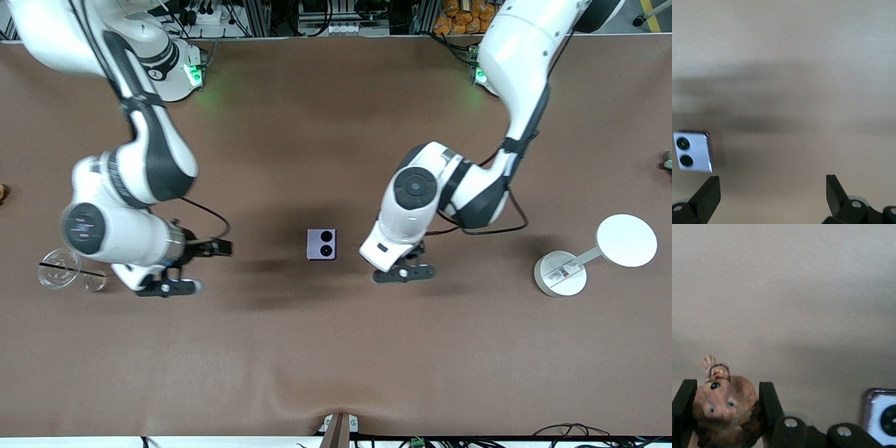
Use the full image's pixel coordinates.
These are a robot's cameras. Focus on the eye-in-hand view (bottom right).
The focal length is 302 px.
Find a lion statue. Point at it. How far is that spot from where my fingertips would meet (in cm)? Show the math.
Where the fingertips would meet: at (728, 409), depth ≈ 16.4 cm
Lion statue: at (723, 401), depth ≈ 12.4 cm
Ahead = object depth - fingertip depth = 12.4 - 16.4 = -4.0 cm
Right of the fingertips ≈ 0.1 cm
Down from the fingertips ≈ -1.9 cm
Total distance = √(ahead² + right² + down²) = √((-4.0)² + 0.1² + (-1.9)²) = 4.4 cm
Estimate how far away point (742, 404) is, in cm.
12.8
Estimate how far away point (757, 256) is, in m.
0.27
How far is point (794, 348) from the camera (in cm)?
28.1
